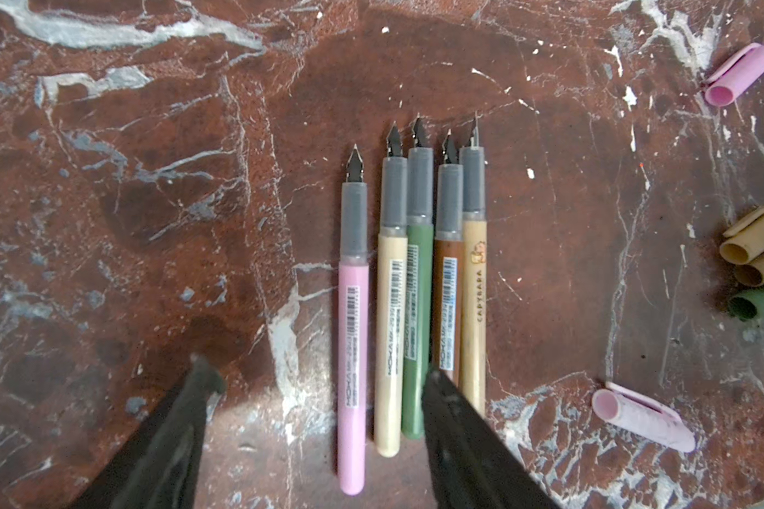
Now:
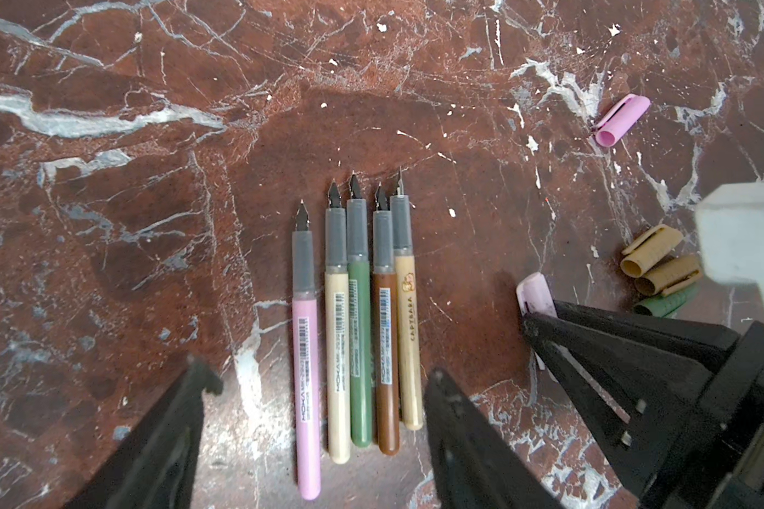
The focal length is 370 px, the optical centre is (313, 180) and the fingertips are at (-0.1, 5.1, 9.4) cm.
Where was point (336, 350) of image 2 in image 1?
[390, 327]
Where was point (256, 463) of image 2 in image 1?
[290, 447]
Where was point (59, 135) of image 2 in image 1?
[61, 44]
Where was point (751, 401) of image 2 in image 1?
out of view
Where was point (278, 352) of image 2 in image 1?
[320, 323]
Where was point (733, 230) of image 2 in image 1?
out of view
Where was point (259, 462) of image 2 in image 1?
[293, 447]
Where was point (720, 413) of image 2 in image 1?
out of view
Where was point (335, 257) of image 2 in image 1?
[391, 217]
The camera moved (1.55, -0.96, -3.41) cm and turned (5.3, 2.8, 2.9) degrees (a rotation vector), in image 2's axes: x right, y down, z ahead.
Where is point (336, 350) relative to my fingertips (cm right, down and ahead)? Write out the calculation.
Same point in image 1: (390, 327)
Lens distortion: small
Corrected for the turn = (390, 327) rotated by (-5.3, -2.8, -2.9) degrees = (383, 363)
Parallax in x = 383 − 336 = 47 px
Pixels from centre = 383 − 313 = 70 px
Depth = (focal length × move right − pixels from centre × move ahead) ÷ parallax = (370 × 1.55 − 70 × (-3.41)) ÷ 47 = (573.5 − (-238.7)) ÷ 47 = 812.2 ÷ 47 = 17.3 cm
Right of the camera ≈ 1.1 cm
Down from the camera ≈ 7.4 cm
From the fingertips = (right, down, depth) − fingertips = (1.1, 7.4, 17.3) − (-0.1, 5.1, 9.4) = (1.2, 2.3, 7.9) cm
Would closing now pinch that exact spot? no
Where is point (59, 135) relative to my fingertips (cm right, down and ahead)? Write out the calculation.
Same point in image 1: (61, 44)
Lens distortion: small, but non-square pixels can throw off triangulation
Depth ≈ 16.3 cm
Right of the camera = (x − centre x) × depth ÷ focal length = (59 − 313) × 16.3 ÷ 370 = -11.2 cm
Down from the camera = (y − centre y) × depth ÷ focal length = (135 − 180) × 16.3 ÷ 370 = -2.0 cm
From the fingertips = (right, down, depth) − fingertips = (-11.2, -2.0, 16.3) − (-0.1, 5.1, 9.4) = (-11.1, -7.1, 6.9) cm
Would closing now pinch that exact spot? no
